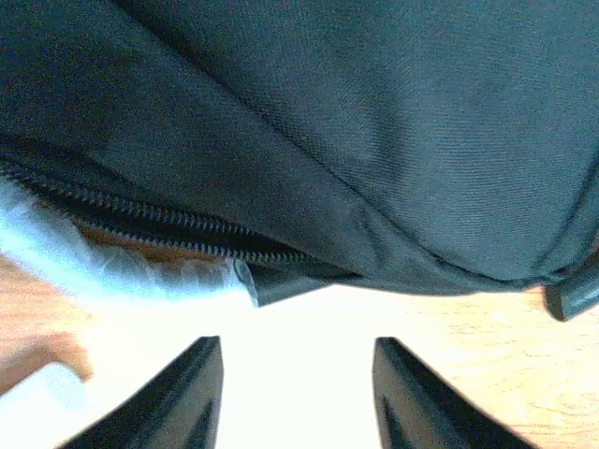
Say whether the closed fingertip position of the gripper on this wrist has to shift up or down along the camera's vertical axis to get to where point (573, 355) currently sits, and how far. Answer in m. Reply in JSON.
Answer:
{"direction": "down", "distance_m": 0.044}

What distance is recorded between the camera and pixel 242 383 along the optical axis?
144mm

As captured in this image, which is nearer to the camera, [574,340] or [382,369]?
[382,369]

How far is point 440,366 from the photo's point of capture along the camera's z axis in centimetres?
18.0

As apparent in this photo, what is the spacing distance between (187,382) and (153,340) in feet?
0.203

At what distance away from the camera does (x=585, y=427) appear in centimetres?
24.0

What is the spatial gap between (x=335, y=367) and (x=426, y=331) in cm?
4.8

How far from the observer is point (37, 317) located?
4.46 inches

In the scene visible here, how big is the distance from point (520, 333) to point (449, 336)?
0.164 feet

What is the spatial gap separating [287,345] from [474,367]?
10.9 centimetres

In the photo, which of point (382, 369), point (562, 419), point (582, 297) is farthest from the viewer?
point (562, 419)

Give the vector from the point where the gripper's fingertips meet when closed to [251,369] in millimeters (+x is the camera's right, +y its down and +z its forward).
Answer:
(-18, 22, 48)

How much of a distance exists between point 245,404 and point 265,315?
39 millimetres

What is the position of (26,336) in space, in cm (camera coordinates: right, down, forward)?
(-8.4, 3.4, 11.3)

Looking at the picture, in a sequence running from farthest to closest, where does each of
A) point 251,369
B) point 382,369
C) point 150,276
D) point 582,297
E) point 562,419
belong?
1. point 562,419
2. point 582,297
3. point 251,369
4. point 150,276
5. point 382,369

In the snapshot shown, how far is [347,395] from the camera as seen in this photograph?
0.537 feet

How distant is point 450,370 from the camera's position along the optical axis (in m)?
0.184

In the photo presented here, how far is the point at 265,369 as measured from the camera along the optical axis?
0.478ft

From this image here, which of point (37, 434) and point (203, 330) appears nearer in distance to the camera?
point (37, 434)

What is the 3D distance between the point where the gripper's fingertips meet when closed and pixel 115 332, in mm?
67

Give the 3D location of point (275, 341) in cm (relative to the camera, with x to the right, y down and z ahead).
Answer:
(-0.8, 4.6, 14.5)

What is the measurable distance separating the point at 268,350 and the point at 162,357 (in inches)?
1.55

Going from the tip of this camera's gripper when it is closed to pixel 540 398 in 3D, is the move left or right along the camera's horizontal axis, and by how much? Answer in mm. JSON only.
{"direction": "right", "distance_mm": 145}

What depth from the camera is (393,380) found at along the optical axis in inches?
3.26

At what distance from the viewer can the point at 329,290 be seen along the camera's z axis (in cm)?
14.8

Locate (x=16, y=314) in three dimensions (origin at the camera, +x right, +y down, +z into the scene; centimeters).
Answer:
(-8.6, 2.7, 11.1)

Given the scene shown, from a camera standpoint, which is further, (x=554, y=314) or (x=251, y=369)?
(x=554, y=314)
